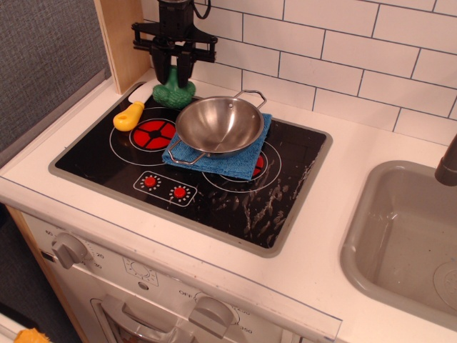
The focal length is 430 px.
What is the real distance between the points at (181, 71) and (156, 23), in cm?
6.2
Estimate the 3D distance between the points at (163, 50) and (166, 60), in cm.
2.2
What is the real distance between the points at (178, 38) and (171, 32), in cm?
1.1
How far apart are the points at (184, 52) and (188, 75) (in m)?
0.031
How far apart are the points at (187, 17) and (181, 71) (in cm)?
6.3
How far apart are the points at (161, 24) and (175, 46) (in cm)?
3.5
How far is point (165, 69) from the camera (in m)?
0.538
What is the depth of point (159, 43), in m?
0.512
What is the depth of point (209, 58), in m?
0.516
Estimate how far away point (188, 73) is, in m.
0.526
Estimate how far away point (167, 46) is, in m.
0.517
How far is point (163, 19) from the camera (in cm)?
48.5
